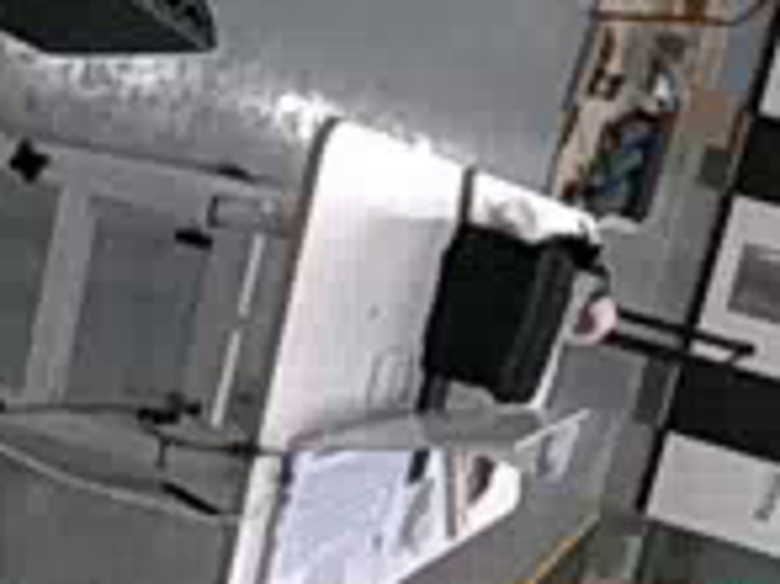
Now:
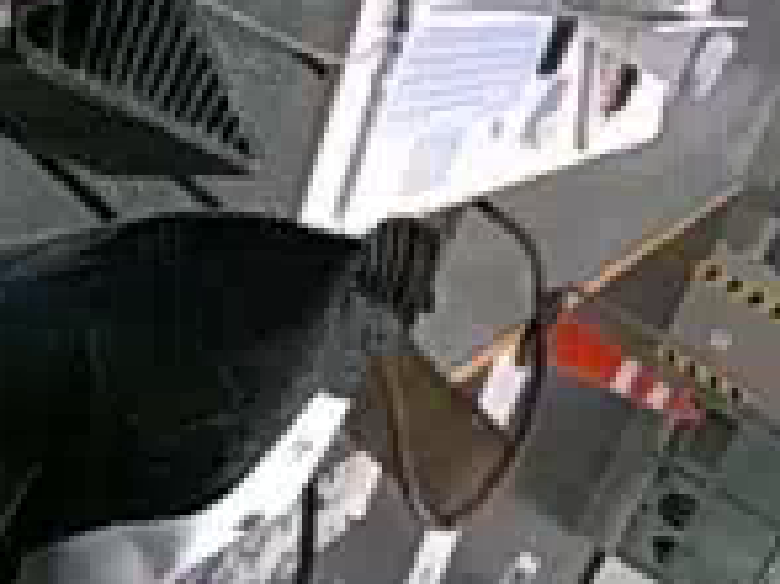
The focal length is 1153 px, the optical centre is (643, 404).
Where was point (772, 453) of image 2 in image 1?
out of view
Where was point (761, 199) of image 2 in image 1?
[619, 523]
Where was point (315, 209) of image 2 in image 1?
out of view
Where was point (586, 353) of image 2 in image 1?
out of view
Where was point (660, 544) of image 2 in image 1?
out of view
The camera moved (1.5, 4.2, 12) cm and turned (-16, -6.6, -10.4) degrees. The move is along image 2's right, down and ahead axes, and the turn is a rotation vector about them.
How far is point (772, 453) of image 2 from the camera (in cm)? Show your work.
In image 1: out of view, so can't triangulate
Estimated depth ≈ 1051.1 cm
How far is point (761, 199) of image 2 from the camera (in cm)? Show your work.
In image 1: (619, 523)
Lens distortion: small
Without the rotation = (619, 523) rotated by (16, 6.6, 10.4) degrees = (761, 206)
Parallax in y = 206 - 199 = 7 px, too small to triangulate
Estimated depth ≈ 960.4 cm
